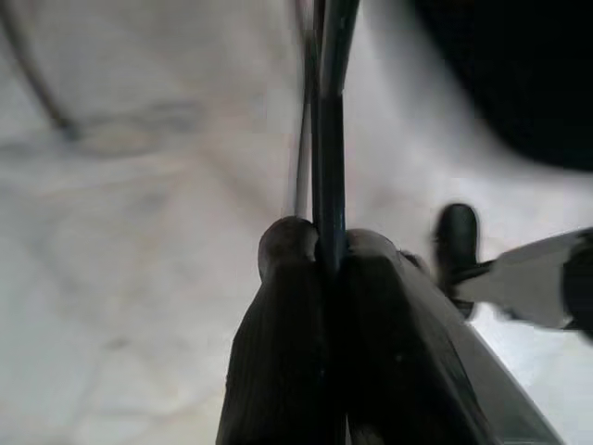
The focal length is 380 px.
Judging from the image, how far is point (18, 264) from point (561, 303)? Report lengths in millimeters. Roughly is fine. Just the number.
854
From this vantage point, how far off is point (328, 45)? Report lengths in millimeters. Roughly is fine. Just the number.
74
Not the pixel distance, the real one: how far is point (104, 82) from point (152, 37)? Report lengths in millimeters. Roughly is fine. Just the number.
131
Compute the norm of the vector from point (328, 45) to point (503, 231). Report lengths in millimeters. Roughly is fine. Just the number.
647
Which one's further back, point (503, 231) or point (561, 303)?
point (503, 231)
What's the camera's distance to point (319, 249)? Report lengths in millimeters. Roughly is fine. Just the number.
81
